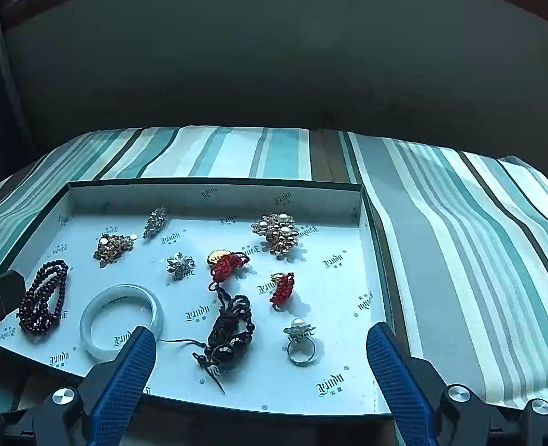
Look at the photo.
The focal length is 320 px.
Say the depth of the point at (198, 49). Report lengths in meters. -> 0.640 m.
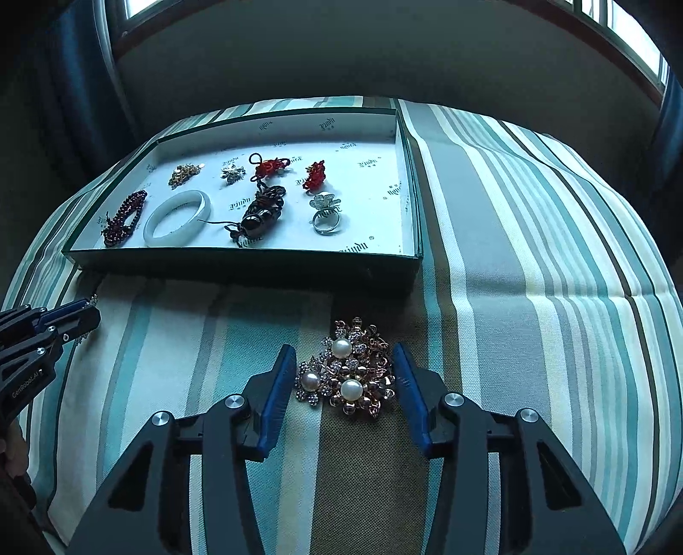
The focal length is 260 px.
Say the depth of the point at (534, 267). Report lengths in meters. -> 0.150 m.
